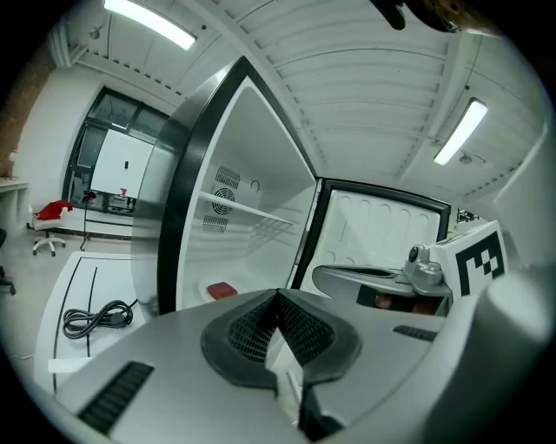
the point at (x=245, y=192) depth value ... 0.45 metres
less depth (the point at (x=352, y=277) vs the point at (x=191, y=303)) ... the point at (x=352, y=277)
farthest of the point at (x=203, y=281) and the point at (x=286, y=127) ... the point at (x=203, y=281)
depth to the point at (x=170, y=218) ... 0.10 metres
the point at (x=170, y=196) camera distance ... 0.10 metres
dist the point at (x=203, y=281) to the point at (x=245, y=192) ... 0.32 metres
